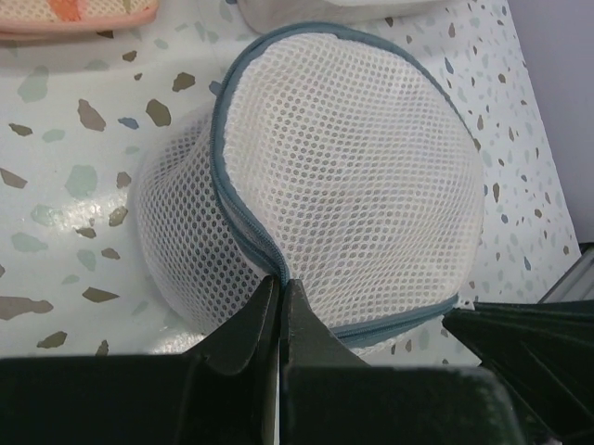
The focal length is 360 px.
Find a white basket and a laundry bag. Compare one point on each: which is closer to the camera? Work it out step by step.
White basket: pixel (264, 16), depth ≈ 25.8 cm
Laundry bag: pixel (329, 173), depth ≈ 16.3 cm
Depths: 16.3 < 25.8
Answer: laundry bag
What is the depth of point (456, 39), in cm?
44.9
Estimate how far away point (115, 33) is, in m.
0.230
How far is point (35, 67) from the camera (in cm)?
20.4
